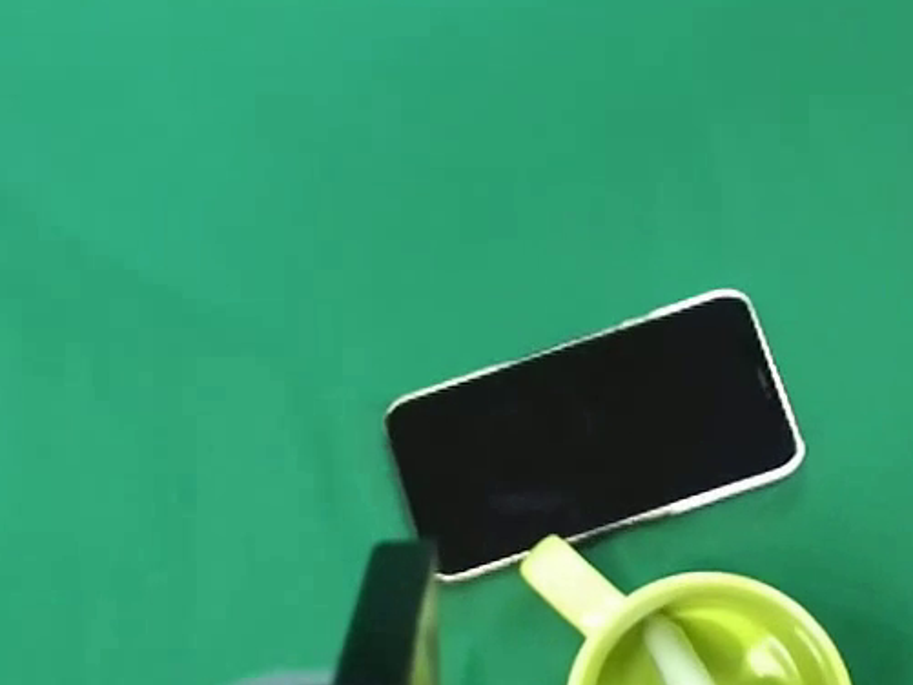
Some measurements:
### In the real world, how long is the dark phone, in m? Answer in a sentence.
I'd say 0.147 m.

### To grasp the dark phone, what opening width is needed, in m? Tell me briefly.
Around 0.071 m across.

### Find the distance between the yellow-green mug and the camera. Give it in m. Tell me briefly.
0.450 m, roughly.

